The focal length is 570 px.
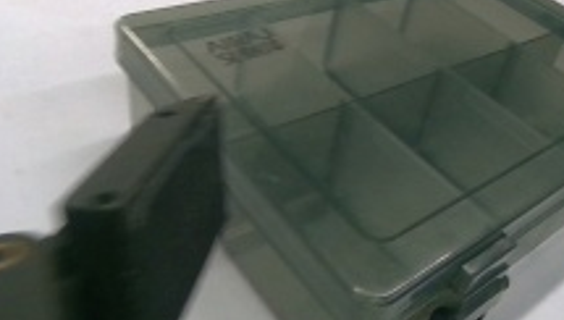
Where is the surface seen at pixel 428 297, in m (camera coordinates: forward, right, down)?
(0.140, 0.037, 0.034)

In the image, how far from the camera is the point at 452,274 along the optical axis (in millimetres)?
141

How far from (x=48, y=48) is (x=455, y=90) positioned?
0.174 metres

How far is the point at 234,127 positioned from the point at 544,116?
109mm

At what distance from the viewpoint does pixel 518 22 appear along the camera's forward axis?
24.6cm

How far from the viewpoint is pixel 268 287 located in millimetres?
168

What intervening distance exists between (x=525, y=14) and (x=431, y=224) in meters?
0.156

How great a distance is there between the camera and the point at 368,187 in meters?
0.153

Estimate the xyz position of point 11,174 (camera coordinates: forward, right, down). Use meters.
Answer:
(0.202, -0.088, 0.004)

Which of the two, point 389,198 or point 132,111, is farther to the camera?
point 132,111

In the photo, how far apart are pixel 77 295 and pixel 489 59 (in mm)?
193

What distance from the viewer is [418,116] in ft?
0.607

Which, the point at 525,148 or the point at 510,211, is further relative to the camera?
the point at 525,148

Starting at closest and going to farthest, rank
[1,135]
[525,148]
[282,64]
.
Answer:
[525,148] < [282,64] < [1,135]

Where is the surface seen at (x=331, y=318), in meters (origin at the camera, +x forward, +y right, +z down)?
(0.133, 0.012, 0.036)

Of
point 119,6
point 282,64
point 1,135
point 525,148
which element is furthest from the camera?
point 119,6

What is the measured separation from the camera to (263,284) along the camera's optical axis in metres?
0.171

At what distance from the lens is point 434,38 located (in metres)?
0.226

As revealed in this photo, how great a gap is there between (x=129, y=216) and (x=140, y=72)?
0.129 m

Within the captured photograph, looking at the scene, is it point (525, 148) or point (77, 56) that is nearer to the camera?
point (525, 148)

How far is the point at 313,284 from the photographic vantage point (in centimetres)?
13.5

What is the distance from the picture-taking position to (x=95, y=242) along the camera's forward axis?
0.068m
